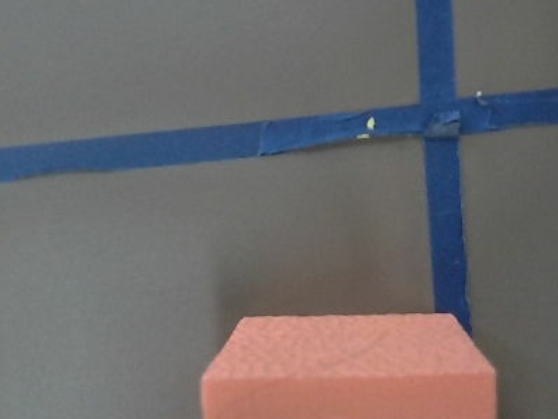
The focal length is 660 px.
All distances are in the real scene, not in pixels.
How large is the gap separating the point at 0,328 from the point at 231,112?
92 mm

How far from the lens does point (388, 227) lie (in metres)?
0.182

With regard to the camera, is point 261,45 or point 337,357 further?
point 261,45

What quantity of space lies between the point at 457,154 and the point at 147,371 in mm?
107

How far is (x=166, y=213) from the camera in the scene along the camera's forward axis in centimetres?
18.6

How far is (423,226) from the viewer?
181 mm

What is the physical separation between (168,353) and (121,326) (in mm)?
15

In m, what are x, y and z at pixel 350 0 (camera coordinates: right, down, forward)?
(0.020, -0.057, 0.181)

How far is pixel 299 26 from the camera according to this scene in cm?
18.2

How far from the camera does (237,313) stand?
18.7 cm

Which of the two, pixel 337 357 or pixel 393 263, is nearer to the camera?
pixel 337 357

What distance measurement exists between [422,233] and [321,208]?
2.9cm

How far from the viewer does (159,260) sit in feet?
0.613

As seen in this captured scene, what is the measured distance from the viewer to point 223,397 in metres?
0.126

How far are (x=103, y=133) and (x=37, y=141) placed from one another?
19 millimetres

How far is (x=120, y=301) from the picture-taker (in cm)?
18.9

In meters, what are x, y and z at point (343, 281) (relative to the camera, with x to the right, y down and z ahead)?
(0.018, 0.020, 0.184)

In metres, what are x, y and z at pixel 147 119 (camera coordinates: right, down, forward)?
(-0.037, -0.025, 0.186)

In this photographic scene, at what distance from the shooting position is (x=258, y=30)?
0.601 ft
